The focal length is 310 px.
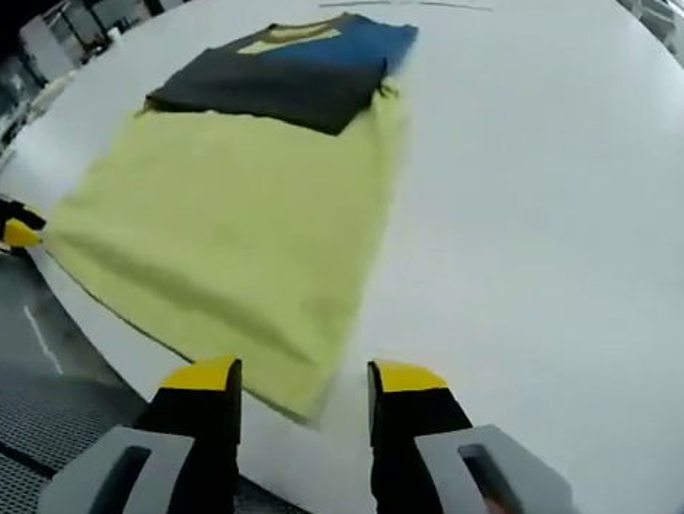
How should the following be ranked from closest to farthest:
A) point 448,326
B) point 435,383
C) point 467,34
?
1. point 435,383
2. point 448,326
3. point 467,34

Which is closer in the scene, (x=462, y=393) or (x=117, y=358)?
(x=462, y=393)

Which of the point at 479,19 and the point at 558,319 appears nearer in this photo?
the point at 558,319

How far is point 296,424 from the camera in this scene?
129 millimetres

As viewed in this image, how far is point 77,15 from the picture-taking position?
2730 millimetres

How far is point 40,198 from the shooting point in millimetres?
307

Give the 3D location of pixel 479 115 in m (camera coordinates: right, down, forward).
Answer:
(0.109, -0.104, 0.202)

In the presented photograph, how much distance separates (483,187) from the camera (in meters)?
0.172

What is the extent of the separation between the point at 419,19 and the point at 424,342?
39.5 cm

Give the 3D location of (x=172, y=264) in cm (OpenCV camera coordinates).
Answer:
(-11.0, 0.7, 18.0)

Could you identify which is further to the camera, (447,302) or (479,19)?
(479,19)

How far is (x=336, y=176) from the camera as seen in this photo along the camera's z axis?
192 millimetres

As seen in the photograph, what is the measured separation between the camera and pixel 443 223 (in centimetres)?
16.6

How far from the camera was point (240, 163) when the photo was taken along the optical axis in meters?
0.217

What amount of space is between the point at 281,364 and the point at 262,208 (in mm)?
99

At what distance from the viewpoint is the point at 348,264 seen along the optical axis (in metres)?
0.161

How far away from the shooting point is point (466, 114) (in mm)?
204

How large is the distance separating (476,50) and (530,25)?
0.152 metres

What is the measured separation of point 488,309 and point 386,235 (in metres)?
0.068

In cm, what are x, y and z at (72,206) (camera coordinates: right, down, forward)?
(-30.8, -5.1, 25.1)

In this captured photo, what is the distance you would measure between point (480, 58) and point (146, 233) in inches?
13.64

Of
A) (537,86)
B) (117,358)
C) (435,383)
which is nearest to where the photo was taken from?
(435,383)

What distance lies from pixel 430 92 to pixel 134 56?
2.823ft
